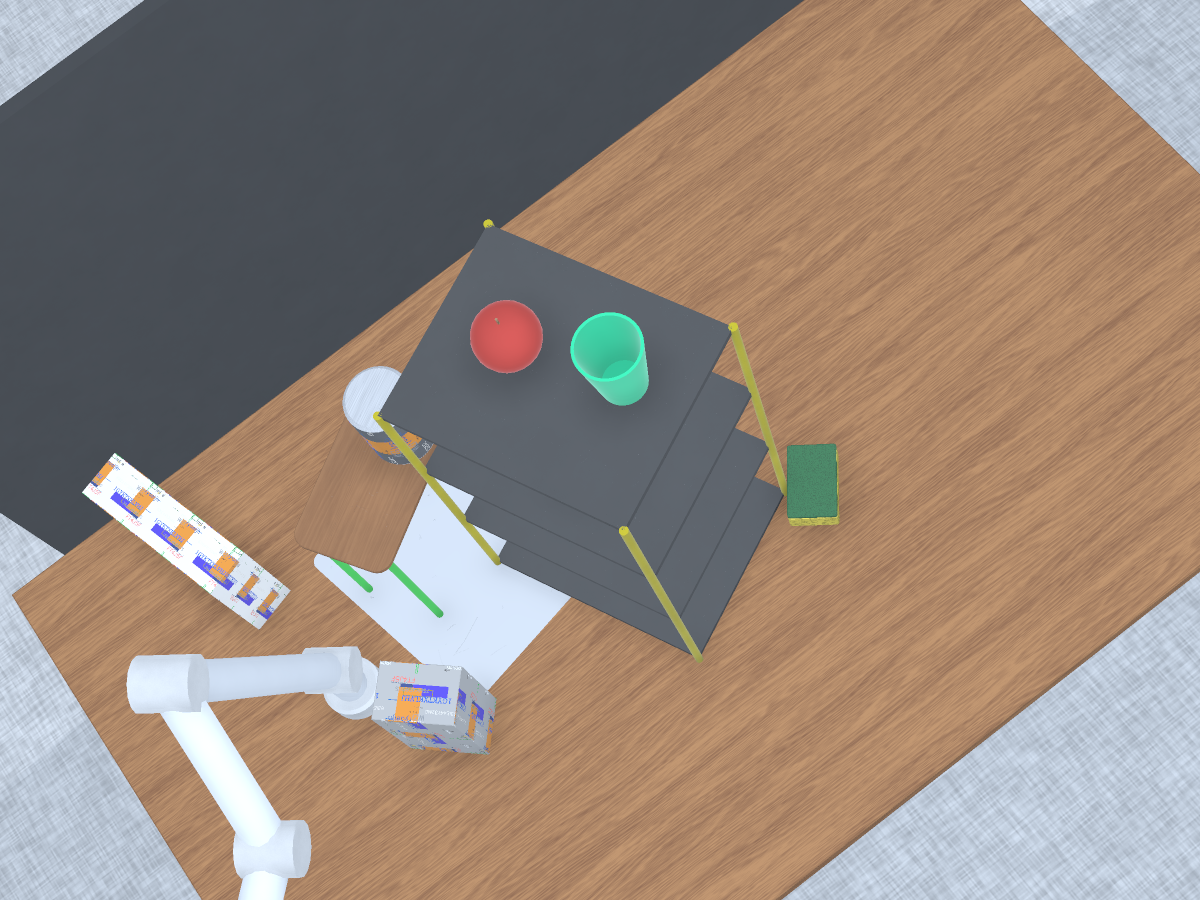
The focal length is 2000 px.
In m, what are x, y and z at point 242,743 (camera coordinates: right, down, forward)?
(-0.420, 0.345, 2.348)

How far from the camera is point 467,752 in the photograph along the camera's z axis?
228.9 centimetres

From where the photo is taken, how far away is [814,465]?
229.4 cm

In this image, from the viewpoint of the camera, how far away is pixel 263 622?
7.840ft

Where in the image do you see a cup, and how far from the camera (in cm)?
[612,357], 186.7 cm

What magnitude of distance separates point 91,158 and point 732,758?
1.012 m

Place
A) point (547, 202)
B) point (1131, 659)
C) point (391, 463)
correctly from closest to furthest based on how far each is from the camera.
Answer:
point (391, 463) < point (547, 202) < point (1131, 659)

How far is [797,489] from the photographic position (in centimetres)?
228.8

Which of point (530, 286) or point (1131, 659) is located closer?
point (530, 286)

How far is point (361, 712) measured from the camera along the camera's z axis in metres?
2.303

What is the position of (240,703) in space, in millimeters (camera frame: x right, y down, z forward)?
(-425, 300, 2365)

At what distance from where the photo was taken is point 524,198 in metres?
2.990

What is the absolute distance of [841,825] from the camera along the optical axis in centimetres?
218.7

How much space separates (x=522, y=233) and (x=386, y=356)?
0.230 metres

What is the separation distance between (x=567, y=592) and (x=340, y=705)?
0.292 m

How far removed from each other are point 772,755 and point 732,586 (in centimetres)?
19.9

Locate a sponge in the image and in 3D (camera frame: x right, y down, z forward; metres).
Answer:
(812, 484), at (0.243, 0.039, 2.287)

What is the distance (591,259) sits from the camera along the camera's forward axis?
247.5cm

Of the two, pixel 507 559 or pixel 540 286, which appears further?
pixel 507 559
